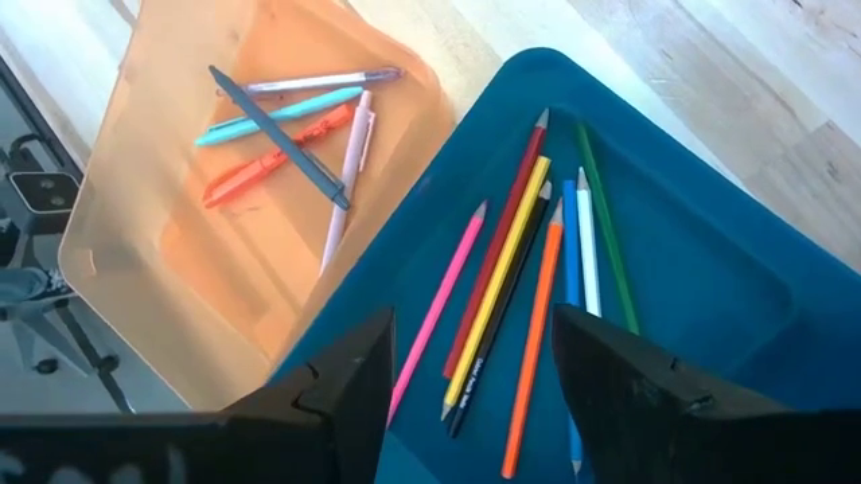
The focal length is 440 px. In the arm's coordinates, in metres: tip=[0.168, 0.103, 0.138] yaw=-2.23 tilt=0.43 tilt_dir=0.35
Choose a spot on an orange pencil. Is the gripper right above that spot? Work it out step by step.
Orange pencil: pixel (554, 230)
Going straight down, the gripper lands at: (544, 245)
Gap right in the image ≈ 0.005 m
Gap up in the image ≈ 0.008 m
Image right, in the arm's axes = (cos(yaw), sin(yaw)) = (cos(-2.23), sin(-2.23)) = (-0.612, -0.790)
Image up, in the arm's axes = (-sin(yaw), cos(yaw)) = (0.790, -0.612)
Move = gap right × image right + gap up × image up = 0.005 × (-0.612, -0.790) + 0.008 × (0.790, -0.612) = (0.003, -0.009) m
New position = tip + move = (0.168, 0.103) + (0.003, -0.009) = (0.171, 0.094) m
Distance to move = √(0.003² + (-0.009)²) = 0.009 m
Lined up (within 0.02 m)? 0.009 < 0.02, so yes
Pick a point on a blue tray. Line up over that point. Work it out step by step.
Blue tray: pixel (748, 301)
Going straight down, the gripper lands at: (544, 245)
Gap right in the image ≈ 0.102 m
Gap up in the image ≈ -0.025 m
Image right, in the arm's axes = (cos(yaw), sin(yaw)) = (cos(-2.23), sin(-2.23)) = (-0.612, -0.790)
Image up, in the arm's axes = (-sin(yaw), cos(yaw)) = (0.790, -0.612)
Move = gap right × image right + gap up × image up = 0.102 × (-0.612, -0.790) + (-0.025) × (0.790, -0.612) = (-0.082, -0.065) m
New position = tip + move = (0.168, 0.103) + (-0.082, -0.065) = (0.086, 0.038) m
Distance to move = √((-0.082)² + (-0.065)²) = 0.105 m
Lined up before the move (within 0.02 m)? 0.105 ≥ 0.02, so no
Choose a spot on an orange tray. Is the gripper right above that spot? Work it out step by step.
Orange tray: pixel (193, 274)
Going straight down, the gripper lands at: (544, 245)
Gap right in the image ≈ -0.276 m
Gap up in the image ≈ -0.038 m
Image right, in the arm's axes = (cos(yaw), sin(yaw)) = (cos(-2.23), sin(-2.23)) = (-0.612, -0.790)
Image up, in the arm's axes = (-sin(yaw), cos(yaw)) = (0.790, -0.612)
Move = gap right × image right + gap up × image up = -0.276 × (-0.612, -0.790) + (-0.038) × (0.790, -0.612) = (0.139, 0.241) m
New position = tip + move = (0.168, 0.103) + (0.139, 0.241) = (0.307, 0.344) m
Distance to move = √(0.139² + 0.241²) = 0.278 m
Lined up (within 0.02 m)? 0.278 ≥ 0.02, so no
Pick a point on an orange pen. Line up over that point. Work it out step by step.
Orange pen: pixel (244, 175)
Going straight down, the gripper lands at: (544, 245)
Gap right in the image ≈ -0.214 m
Gap up in the image ≈ 0.041 m
Image right, in the arm's axes = (cos(yaw), sin(yaw)) = (cos(-2.23), sin(-2.23)) = (-0.612, -0.790)
Image up, in the arm's axes = (-sin(yaw), cos(yaw)) = (0.790, -0.612)
Move = gap right × image right + gap up × image up = -0.214 × (-0.612, -0.790) + 0.041 × (0.790, -0.612) = (0.163, 0.144) m
New position = tip + move = (0.168, 0.103) + (0.163, 0.144) = (0.331, 0.247) m
Distance to move = √(0.163² + 0.144²) = 0.217 m
Lined up before the move (within 0.02 m)? 0.217 ≥ 0.02, so no
